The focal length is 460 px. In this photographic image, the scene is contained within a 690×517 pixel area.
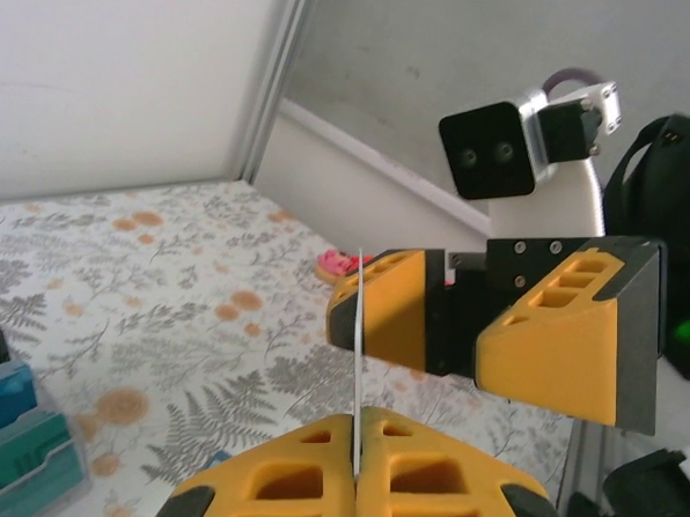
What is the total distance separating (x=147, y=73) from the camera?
688 millimetres

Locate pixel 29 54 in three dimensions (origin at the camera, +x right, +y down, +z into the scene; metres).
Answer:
(-0.381, -0.246, 0.550)

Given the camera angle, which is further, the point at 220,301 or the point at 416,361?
the point at 220,301

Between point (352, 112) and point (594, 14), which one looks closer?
point (594, 14)

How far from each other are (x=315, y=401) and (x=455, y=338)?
29.7 centimetres

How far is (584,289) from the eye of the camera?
13.4cm

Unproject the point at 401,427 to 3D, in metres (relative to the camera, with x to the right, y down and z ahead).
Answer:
(0.010, 0.030, 0.082)

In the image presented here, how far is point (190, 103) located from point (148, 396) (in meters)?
0.548

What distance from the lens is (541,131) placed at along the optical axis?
0.186 meters

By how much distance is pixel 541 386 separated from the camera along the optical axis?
0.122 metres

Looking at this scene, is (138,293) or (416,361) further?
(138,293)

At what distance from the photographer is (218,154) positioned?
91.2cm

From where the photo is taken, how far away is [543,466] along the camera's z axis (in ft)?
1.771

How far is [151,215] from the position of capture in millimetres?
661

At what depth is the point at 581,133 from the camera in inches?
7.06

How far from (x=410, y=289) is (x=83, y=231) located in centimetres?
51.3

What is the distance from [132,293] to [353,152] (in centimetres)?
50.9
